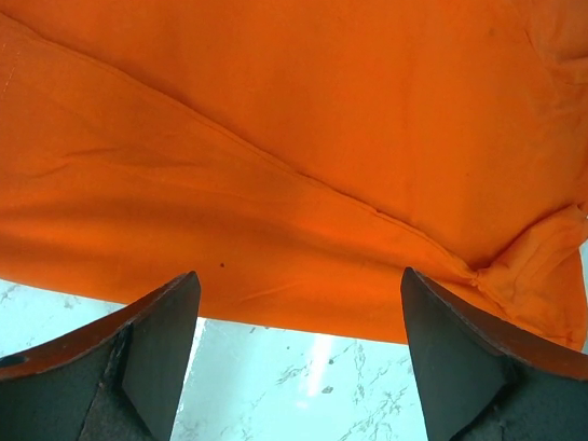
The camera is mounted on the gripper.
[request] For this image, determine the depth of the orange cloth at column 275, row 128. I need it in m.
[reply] ~0.290 m
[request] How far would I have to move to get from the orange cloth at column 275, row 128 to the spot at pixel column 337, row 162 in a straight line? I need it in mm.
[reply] ~55 mm
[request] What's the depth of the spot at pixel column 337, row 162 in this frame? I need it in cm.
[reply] ~31.6 cm
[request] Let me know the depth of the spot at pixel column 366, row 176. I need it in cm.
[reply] ~32.9 cm
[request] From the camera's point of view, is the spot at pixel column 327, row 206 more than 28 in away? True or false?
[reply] false
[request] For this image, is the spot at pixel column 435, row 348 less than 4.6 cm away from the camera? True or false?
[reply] false
